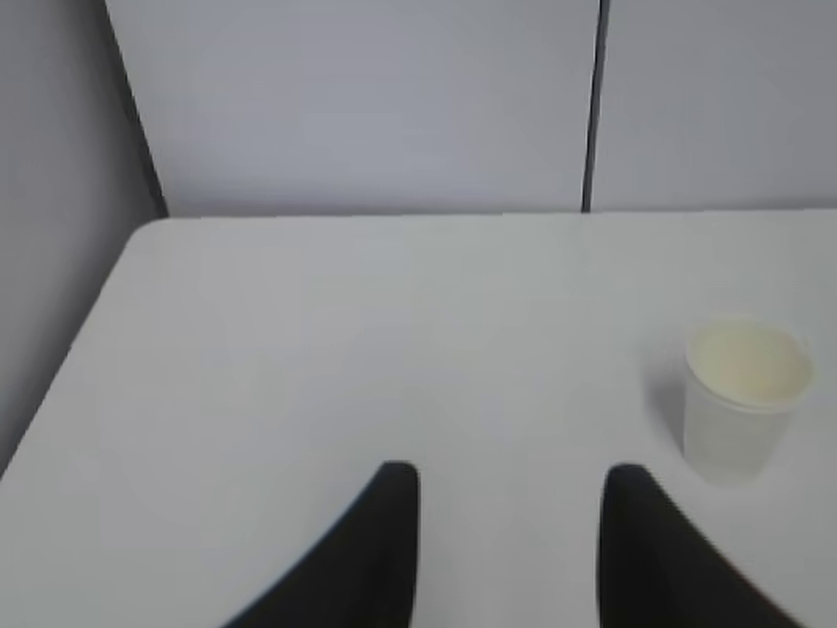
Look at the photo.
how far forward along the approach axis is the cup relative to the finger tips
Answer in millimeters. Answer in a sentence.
The axial distance from the jaws to the cup is 284 mm.
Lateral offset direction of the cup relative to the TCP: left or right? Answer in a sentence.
The lateral correction needed for the cup is to the right.
